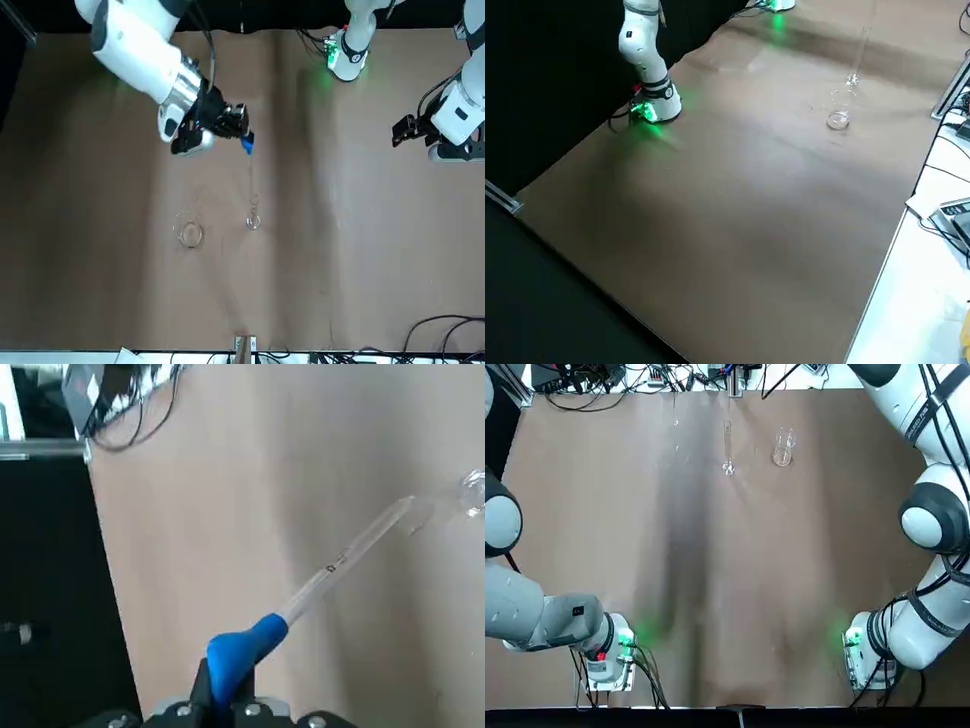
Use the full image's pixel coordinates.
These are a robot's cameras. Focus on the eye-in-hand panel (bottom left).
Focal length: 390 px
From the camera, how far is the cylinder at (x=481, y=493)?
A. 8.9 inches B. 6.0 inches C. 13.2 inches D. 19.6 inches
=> D.
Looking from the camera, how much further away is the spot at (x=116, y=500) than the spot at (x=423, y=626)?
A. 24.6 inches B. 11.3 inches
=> A.
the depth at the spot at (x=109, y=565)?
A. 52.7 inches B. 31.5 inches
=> A.
